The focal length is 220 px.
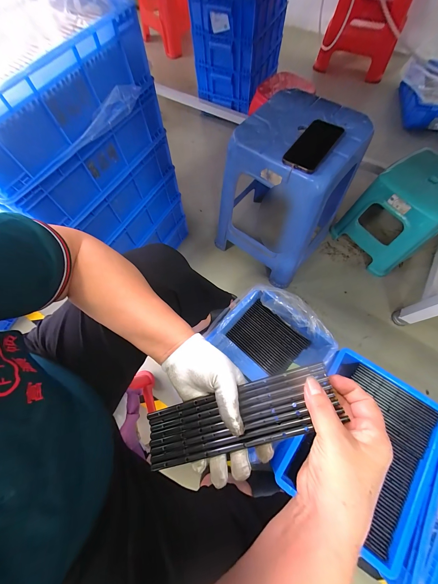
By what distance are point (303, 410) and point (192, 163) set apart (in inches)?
43.91

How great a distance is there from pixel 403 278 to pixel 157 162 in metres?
0.952

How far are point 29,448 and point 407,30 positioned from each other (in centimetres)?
232.0

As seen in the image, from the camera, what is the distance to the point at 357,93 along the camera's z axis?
1.310 m

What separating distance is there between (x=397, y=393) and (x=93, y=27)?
40.38 inches

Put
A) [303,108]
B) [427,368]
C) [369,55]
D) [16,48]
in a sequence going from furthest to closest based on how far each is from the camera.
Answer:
[369,55]
[427,368]
[303,108]
[16,48]

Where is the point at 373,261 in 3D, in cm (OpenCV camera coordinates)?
(57.4, -11.1, 80.5)

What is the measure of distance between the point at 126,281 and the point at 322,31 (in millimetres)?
1660

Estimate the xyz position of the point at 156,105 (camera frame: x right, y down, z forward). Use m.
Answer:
(-0.147, -0.436, 0.519)

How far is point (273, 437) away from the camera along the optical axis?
8.96 inches

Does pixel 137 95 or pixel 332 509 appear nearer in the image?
pixel 332 509

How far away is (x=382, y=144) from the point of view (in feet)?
4.101

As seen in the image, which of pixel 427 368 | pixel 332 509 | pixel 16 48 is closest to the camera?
pixel 332 509

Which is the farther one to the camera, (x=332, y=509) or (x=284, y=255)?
(x=284, y=255)

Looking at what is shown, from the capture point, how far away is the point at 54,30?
16.27 inches

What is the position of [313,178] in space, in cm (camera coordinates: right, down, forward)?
(20.3, -24.3, 47.3)

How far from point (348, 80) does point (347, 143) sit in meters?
1.256

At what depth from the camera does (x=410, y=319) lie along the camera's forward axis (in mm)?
712

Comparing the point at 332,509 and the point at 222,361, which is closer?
the point at 332,509

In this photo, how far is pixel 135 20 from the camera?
1.315ft

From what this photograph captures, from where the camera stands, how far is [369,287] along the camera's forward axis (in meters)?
0.842

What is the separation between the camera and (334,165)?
18.89 inches

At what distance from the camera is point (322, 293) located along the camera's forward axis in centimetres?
83.6
